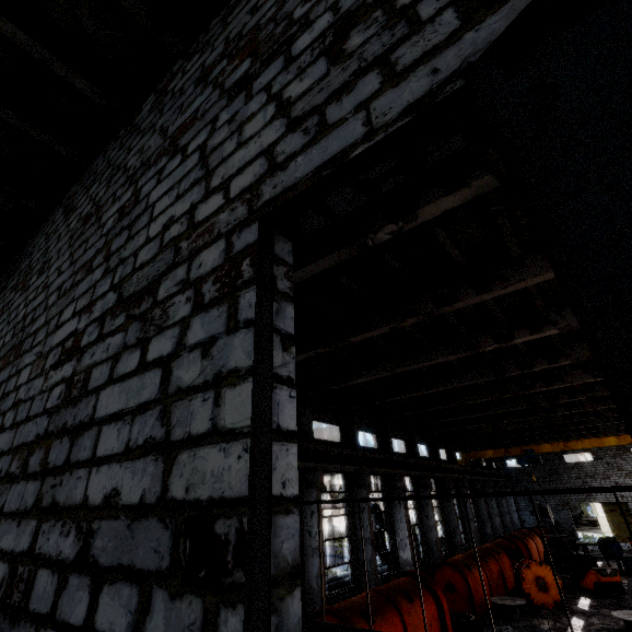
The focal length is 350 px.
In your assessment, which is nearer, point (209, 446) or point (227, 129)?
point (209, 446)

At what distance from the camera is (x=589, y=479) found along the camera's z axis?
41.9 metres

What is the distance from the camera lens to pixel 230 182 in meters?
2.39

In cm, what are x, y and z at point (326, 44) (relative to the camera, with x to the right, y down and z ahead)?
(6, -178, 222)

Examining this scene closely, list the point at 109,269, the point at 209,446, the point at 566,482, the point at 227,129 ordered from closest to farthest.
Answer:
the point at 209,446
the point at 227,129
the point at 109,269
the point at 566,482

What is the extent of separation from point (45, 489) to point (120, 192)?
127 inches

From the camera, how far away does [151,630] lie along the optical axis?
4.63ft

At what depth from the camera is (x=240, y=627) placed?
1.18 metres

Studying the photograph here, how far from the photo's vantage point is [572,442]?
30.6 meters

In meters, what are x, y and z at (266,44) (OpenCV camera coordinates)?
(-0.43, -2.33, 2.89)

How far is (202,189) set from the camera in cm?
263

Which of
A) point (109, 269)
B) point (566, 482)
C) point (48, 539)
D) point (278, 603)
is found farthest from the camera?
point (566, 482)

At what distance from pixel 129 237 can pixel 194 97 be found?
1.71 m

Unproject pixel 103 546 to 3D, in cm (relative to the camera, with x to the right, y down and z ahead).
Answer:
(-110, 118, 181)

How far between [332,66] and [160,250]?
180 cm

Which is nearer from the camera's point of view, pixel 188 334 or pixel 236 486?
pixel 236 486

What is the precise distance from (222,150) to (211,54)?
2.12 meters

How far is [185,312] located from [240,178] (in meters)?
0.97

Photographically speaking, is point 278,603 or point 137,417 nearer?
point 278,603

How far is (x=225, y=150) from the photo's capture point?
2627 mm

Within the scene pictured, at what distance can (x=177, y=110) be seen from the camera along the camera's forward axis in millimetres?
3872

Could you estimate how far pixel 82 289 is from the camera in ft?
12.1

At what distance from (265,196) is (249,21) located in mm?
2680
